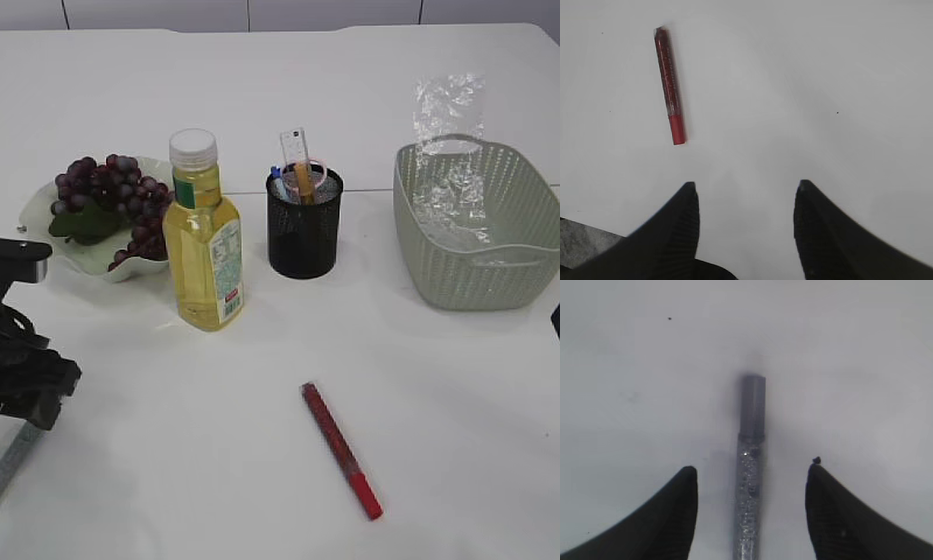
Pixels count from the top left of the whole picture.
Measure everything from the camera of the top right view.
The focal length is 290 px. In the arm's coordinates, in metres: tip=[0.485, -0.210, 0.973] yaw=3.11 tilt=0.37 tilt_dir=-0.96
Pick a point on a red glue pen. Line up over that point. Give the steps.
Red glue pen: at (670, 84)
Going straight down, the gripper lands at: (781, 130)
Offset right in the picture ≈ -0.120 m
Offset up in the picture ≈ 0.048 m
Picture right, in the arm's axes = (cos(yaw), sin(yaw)) = (cos(3.11), sin(3.11)) = (-1.000, 0.032)
Picture up, in the arm's axes = (-sin(yaw), cos(yaw)) = (-0.032, -1.000)
Move = offset right × picture right + offset up × picture up = -0.120 × (-1.000, 0.032) + 0.048 × (-0.032, -1.000) = (0.118, -0.052) m
New position = tip + move = (0.485, -0.210) + (0.118, -0.052) = (0.603, -0.262) m
Distance to move = √(0.118² + (-0.052)²) = 0.129 m
Lined up to begin with (within 0.02 m)? 0.129 ≥ 0.02, so no
